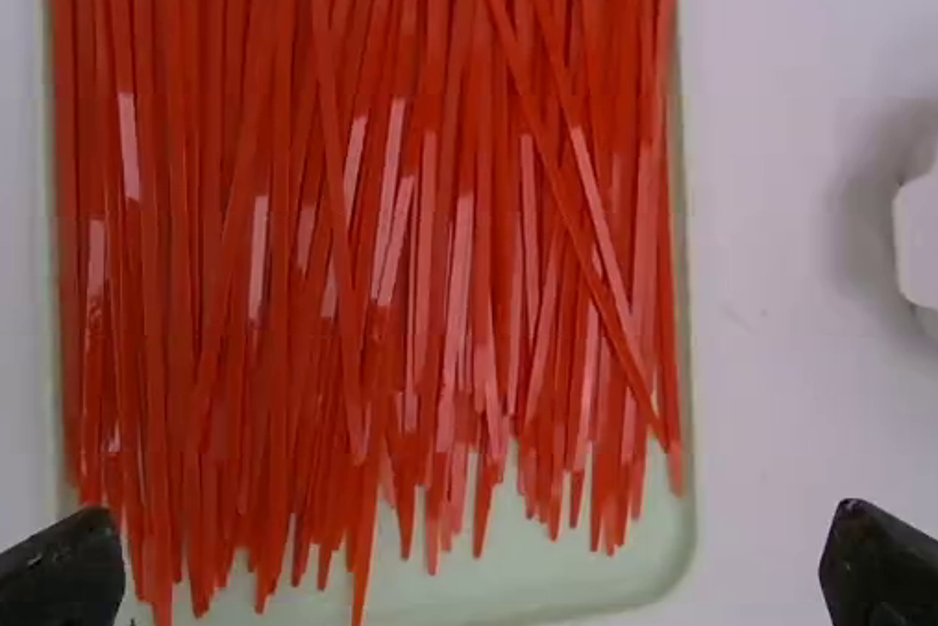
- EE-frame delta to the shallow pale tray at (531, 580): Right: 2.7 centimetres; down: 18.7 centimetres; forward: 15.9 centimetres.
